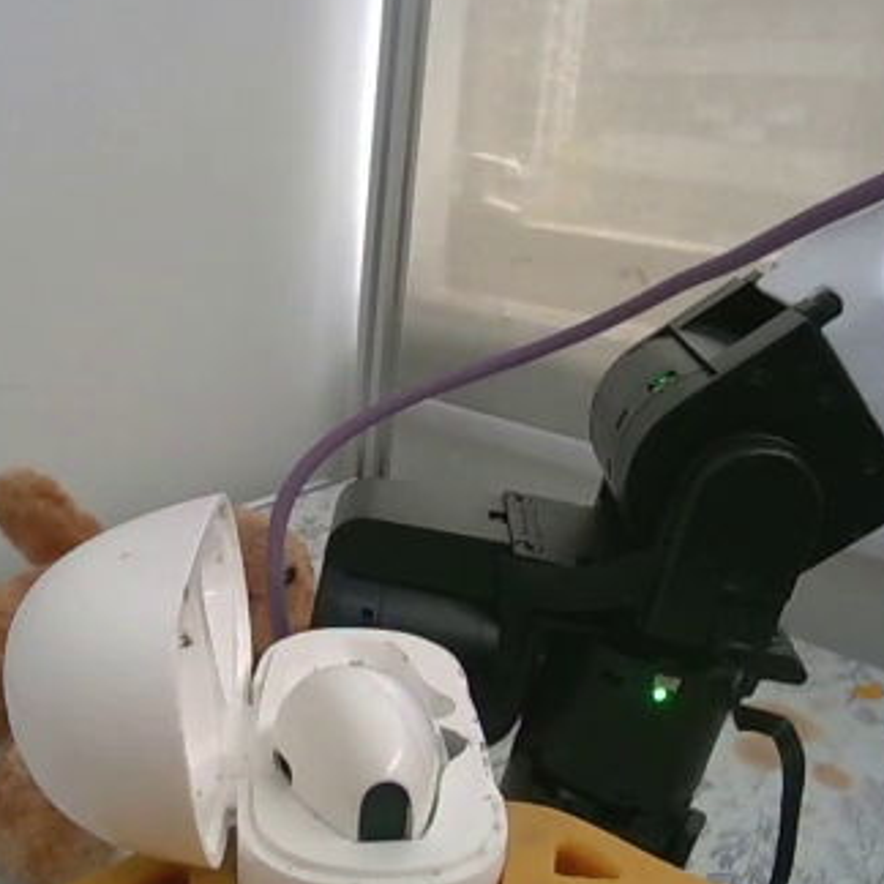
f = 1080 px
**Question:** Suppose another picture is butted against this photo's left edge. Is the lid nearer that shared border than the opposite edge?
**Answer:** yes

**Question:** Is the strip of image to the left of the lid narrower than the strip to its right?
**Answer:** yes

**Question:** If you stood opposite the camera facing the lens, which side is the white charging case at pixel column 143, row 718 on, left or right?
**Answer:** right

